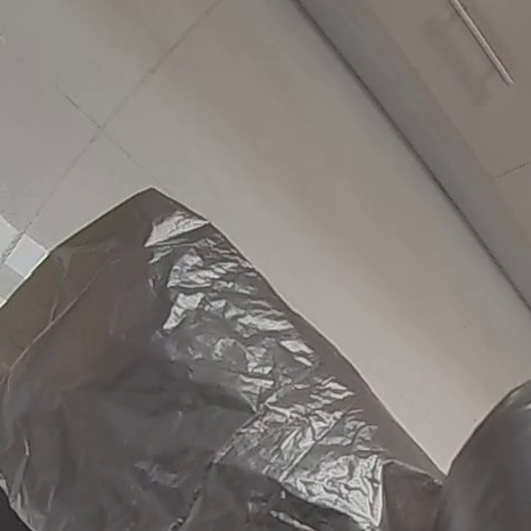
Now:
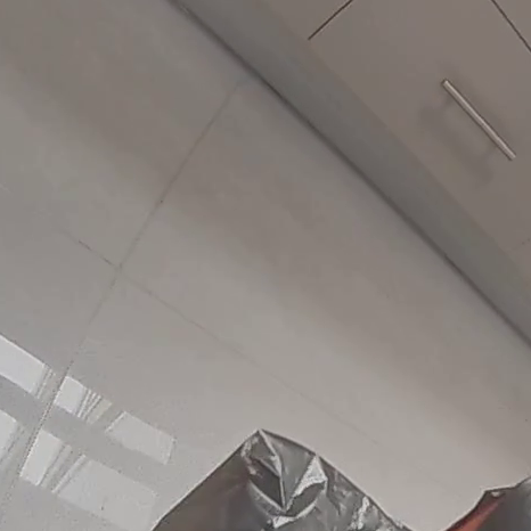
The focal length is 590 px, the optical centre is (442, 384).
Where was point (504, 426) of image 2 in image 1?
[467, 351]
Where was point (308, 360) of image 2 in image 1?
[275, 246]
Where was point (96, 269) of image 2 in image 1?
[78, 125]
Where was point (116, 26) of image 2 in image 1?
out of view
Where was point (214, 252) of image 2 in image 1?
[197, 128]
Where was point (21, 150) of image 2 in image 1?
[22, 5]
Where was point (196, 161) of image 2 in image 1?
[193, 39]
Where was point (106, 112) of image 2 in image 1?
out of view
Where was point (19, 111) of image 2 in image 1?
out of view
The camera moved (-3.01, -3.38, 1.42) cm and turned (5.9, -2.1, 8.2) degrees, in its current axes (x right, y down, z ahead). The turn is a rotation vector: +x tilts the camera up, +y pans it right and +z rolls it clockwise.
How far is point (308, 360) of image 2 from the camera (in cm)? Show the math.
In image 1: (275, 246)
Lens distortion: too large to triangulate
Depth ~ 63.4 cm
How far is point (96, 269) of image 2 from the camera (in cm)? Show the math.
In image 1: (78, 125)
Lens distortion: too large to triangulate
Depth ~ 45.7 cm
